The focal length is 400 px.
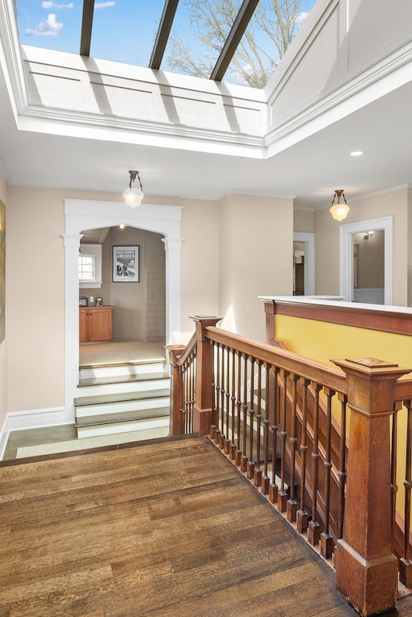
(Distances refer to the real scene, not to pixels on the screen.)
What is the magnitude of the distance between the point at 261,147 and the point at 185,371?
2350 millimetres

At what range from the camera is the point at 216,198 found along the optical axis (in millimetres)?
5713

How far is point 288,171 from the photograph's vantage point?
4527 millimetres

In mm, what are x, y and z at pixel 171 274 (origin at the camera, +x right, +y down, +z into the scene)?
(-490, -465, 5584)

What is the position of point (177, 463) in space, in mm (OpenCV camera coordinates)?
(-189, 1032, 2587)

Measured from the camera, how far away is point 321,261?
21.7 feet

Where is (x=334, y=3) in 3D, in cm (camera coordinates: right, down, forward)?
(97, -230, 316)

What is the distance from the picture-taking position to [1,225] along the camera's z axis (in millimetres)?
4100

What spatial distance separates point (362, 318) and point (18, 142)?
3327 millimetres

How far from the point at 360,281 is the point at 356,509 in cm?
727

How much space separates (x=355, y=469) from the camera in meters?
1.47

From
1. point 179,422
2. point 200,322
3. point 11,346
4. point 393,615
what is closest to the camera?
point 393,615

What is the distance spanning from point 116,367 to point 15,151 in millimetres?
3104

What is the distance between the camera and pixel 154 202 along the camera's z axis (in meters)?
5.51

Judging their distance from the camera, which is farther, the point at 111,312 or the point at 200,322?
the point at 111,312

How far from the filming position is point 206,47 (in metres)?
3.73

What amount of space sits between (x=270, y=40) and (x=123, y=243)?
5.20m

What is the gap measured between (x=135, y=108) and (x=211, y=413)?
108 inches

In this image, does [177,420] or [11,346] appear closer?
[177,420]

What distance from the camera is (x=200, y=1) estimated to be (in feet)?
11.2

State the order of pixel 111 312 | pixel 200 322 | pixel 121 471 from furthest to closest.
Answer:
pixel 111 312 → pixel 200 322 → pixel 121 471

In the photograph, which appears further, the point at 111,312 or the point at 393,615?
the point at 111,312

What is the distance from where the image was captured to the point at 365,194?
5749 millimetres
